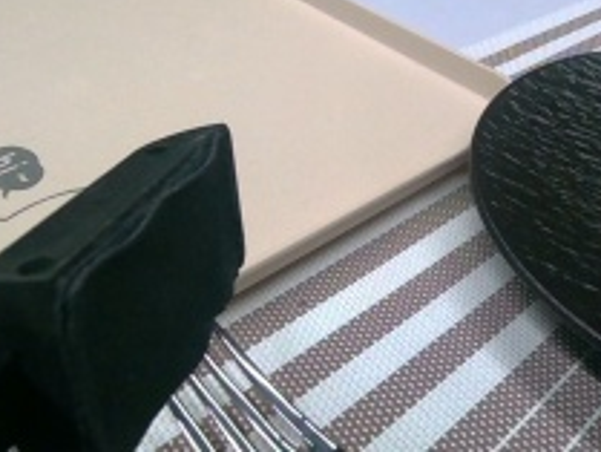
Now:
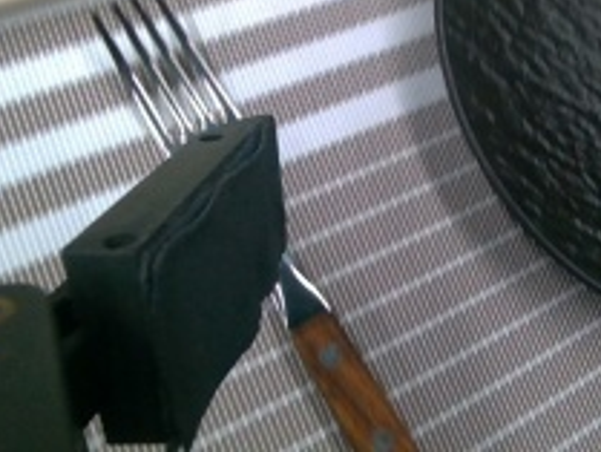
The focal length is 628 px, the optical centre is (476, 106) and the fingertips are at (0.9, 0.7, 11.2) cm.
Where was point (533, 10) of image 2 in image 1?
[582, 227]
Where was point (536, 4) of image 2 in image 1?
[582, 223]
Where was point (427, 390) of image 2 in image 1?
out of view
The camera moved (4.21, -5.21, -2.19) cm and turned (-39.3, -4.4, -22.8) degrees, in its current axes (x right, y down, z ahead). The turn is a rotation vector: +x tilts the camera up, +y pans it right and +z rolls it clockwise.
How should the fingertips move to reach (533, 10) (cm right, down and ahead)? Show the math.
Match in image 1: (582, 227)
Lens distortion: small
Corrected for the turn = (582, 227) rotated by (39.3, 4.4, 22.8) degrees = (677, -172)
Disparity in y = -172 - 10 = -182 px
Pixels from centre = -172 - 106 = -278 px
Depth = (focal length * move down - pixels from centre * move ahead) / disparity = (628 * (-5.21) - (-278) * (-2.19)) / (-182) = (-3271.88 - 608.82) / (-182) = -3880.7 / (-182) = 21.3 cm
Right of the camera = (x - centre x) * depth / focal length = (533 - 476) * 21.3 / 628 = 1.9 cm
Down from the camera = (y - centre y) * depth / focal length = (10 - 106) * 21.3 / 628 = -3.3 cm
From the fingertips = (right, down, depth) - fingertips = (1.9, -3.3, 21.3) - (0.9, 0.7, 11.2) = (1.0, -4.0, 10.1) cm
Is that point where the fingertips would close? no
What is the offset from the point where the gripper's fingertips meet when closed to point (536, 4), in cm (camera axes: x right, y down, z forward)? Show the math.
Match in image 1: (582, 223)
Lens distortion: small
Corrected for the turn = (582, 223) rotated by (39.3, 4.4, 22.8) degrees = (679, -177)
Disparity in y = -177 - 4 = -181 px
Pixels from centre = -177 - 106 = -283 px
Depth = (focal length * move down - pixels from centre * move ahead) / disparity = (628 * (-5.21) - (-283) * (-2.19)) / (-181) = (-3271.88 - 619.77) / (-181) = -3891.65 / (-181) = 21.5 cm
Right of the camera = (x - centre x) * depth / focal length = (536 - 476) * 21.5 / 628 = 2.1 cm
Down from the camera = (y - centre y) * depth / focal length = (4 - 106) * 21.5 / 628 = -3.5 cm
From the fingertips = (right, down, depth) - fingertips = (2.1, -3.5, 21.5) - (0.9, 0.7, 11.2) = (1.2, -4.2, 10.3) cm
Is that point where the fingertips would close? no
